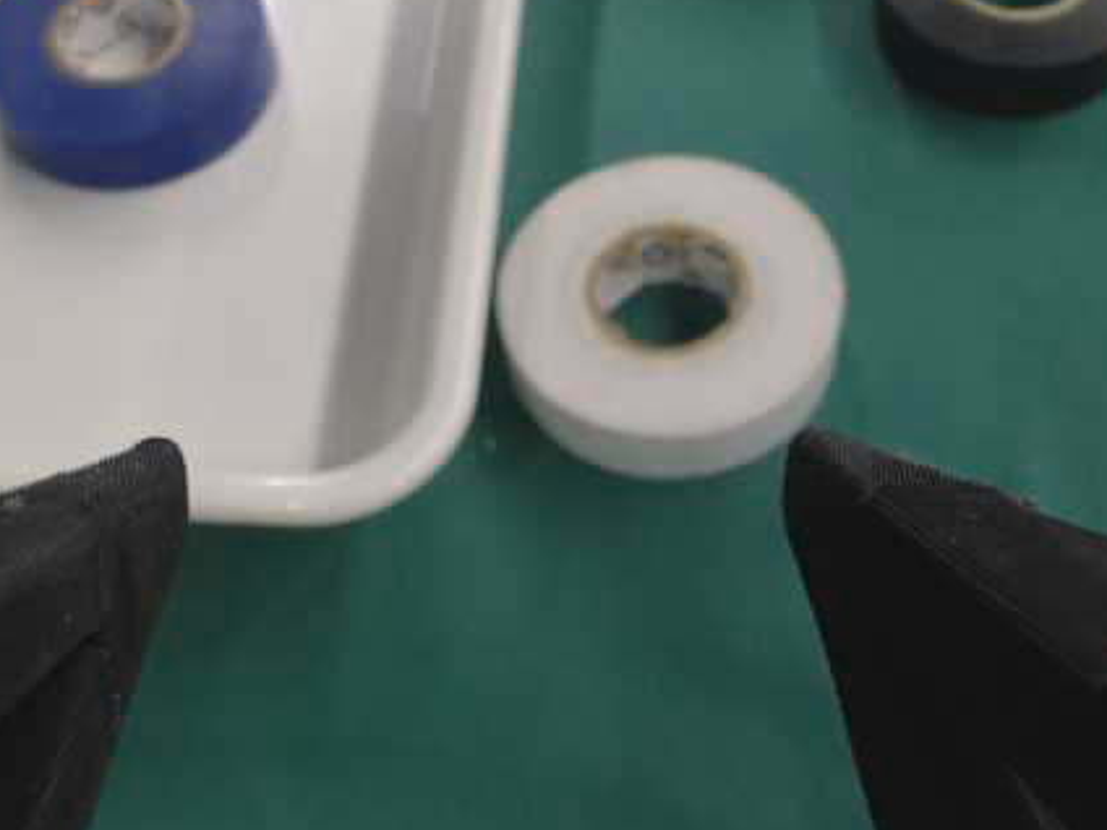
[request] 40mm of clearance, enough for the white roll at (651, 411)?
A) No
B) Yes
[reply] A
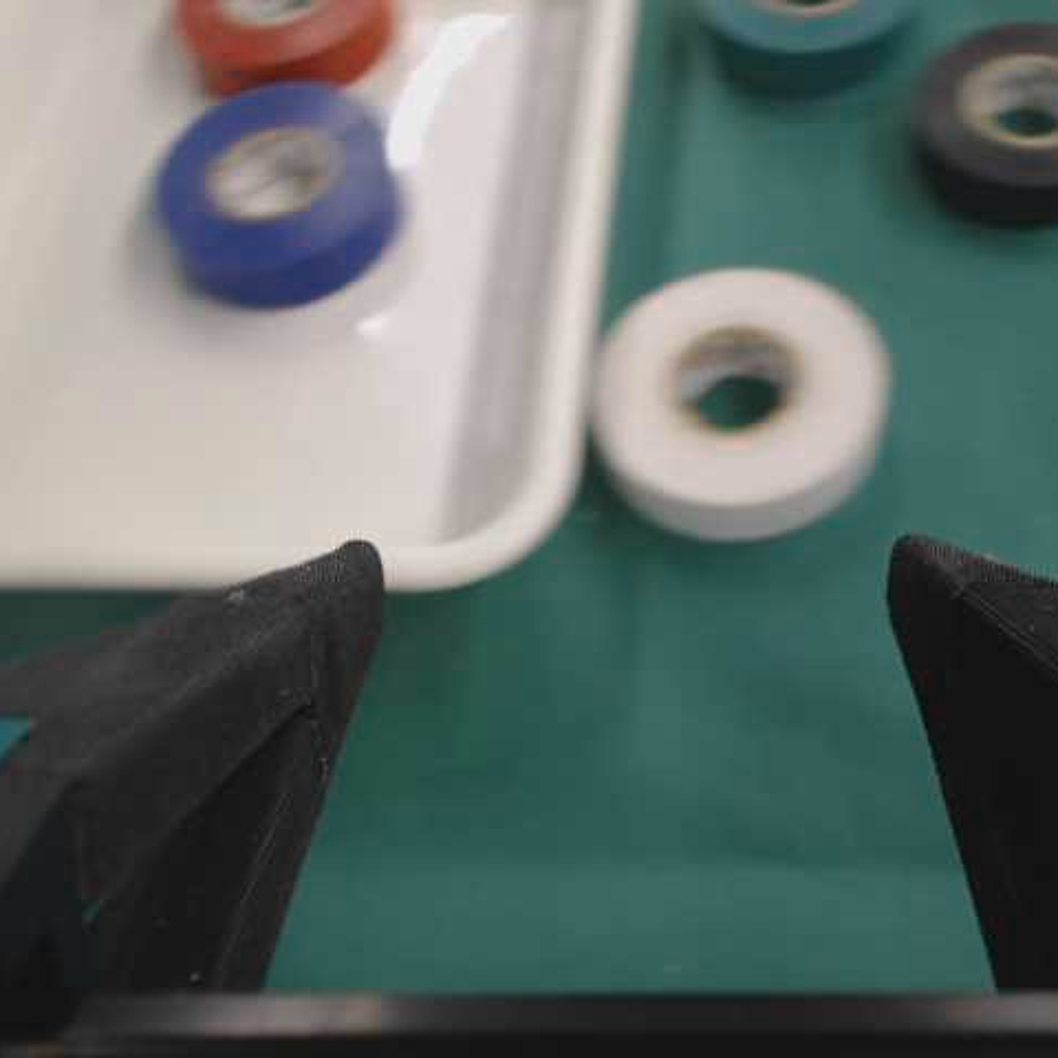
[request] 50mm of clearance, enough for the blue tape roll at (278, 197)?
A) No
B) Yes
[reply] A
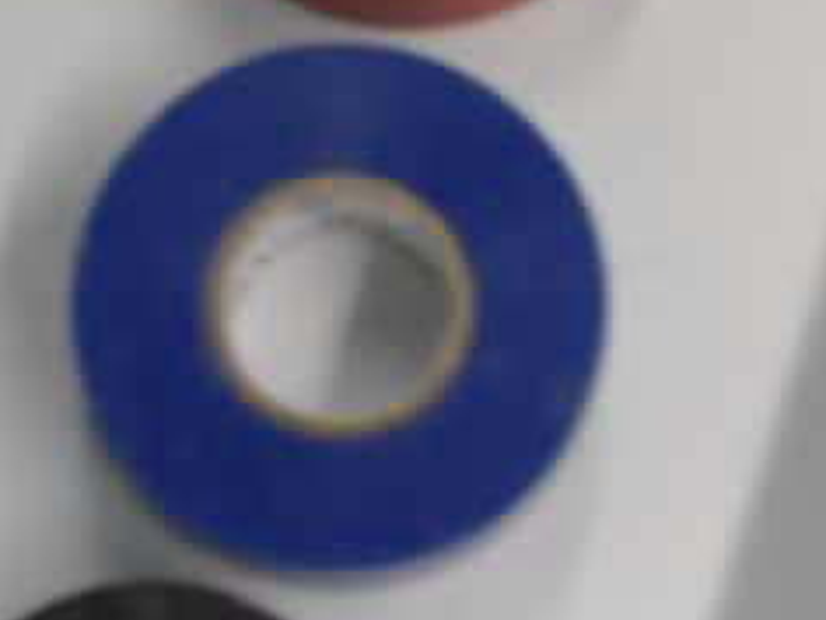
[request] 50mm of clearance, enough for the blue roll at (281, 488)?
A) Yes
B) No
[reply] B
